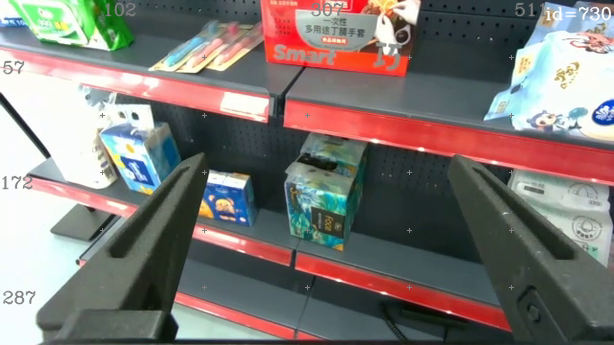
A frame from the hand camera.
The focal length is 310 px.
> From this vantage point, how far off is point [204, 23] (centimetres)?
65.9
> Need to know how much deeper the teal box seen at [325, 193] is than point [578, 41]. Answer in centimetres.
26.6
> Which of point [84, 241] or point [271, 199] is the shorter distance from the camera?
point [271, 199]
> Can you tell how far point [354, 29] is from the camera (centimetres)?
46.5
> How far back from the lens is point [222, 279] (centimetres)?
98.4
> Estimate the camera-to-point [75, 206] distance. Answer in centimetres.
128.6
